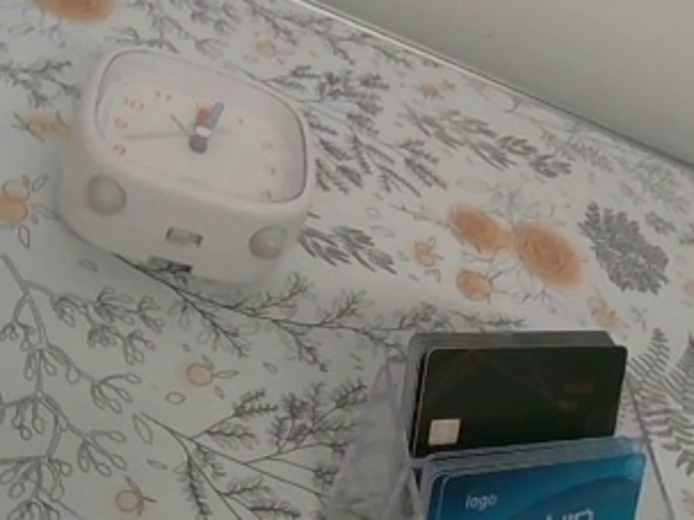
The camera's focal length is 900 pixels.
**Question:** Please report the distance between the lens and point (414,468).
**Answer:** 271 mm

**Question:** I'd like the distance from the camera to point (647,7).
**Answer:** 565 mm

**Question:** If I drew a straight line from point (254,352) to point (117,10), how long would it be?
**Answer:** 195 mm

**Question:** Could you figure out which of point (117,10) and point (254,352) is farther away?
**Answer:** point (117,10)

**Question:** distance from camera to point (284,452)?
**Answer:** 323 mm

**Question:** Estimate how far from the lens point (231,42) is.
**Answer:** 458 mm

